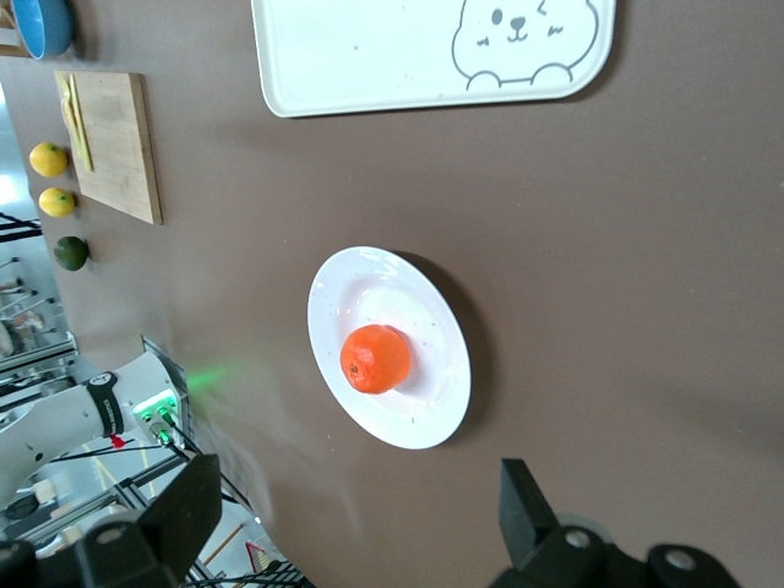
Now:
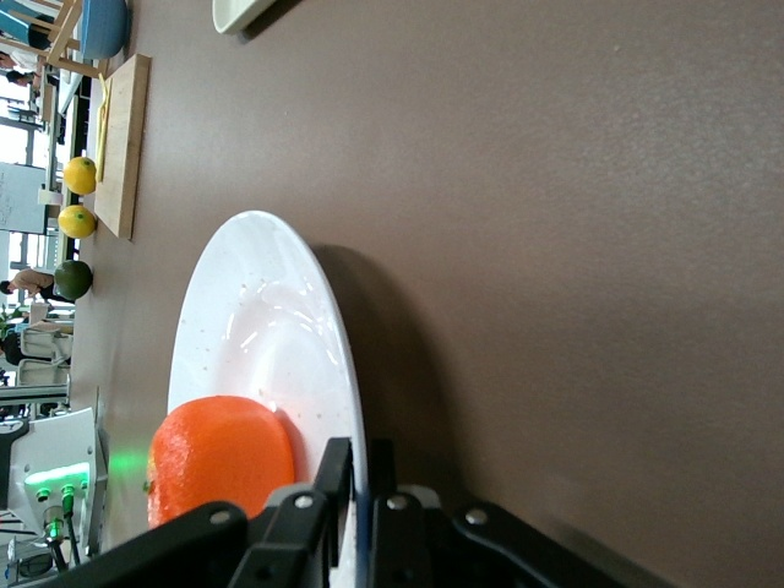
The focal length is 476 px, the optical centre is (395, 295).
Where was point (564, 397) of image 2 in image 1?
[514, 304]
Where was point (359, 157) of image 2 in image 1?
[411, 212]
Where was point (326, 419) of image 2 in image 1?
[419, 325]
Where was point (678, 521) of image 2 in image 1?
[546, 330]
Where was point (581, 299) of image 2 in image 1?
[516, 276]
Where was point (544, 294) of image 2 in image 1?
[504, 274]
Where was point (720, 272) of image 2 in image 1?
[550, 270]
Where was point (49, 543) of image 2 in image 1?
[166, 445]
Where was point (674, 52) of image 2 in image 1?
[534, 209]
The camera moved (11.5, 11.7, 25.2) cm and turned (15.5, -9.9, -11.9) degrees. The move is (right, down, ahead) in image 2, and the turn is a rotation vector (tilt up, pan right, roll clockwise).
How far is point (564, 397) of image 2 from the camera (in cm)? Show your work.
In image 1: (514, 304)
Lens distortion: small
With the camera's turn undone = (514, 304) rotated by (-15.5, 9.9, 11.9) degrees = (596, 478)
Shift in y = 478 - 397 = 81 px
Pixels from centre = 478 - 295 = 183 px
Depth = (focal length * move down - pixels from centre * move ahead) / shift = (476 * 11.7 - 183 * 25.2) / 81 = (5569.2 - 4611.6) / 81 = 957.6 / 81 = 11.8 cm
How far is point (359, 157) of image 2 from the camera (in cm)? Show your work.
In image 1: (411, 212)
Lens distortion: small
With the camera's turn undone = (411, 212) rotated by (-15.5, 9.9, 11.9) degrees = (498, 355)
Shift in y = 355 - 157 = 198 px
Pixels from centre = 355 - 295 = 60 px
Depth = (focal length * move down - pixels from centre * move ahead) / shift = (476 * 11.7 - 60 * 25.2) / 198 = (5569.2 - 1512) / 198 = 4057.2 / 198 = 20.5 cm
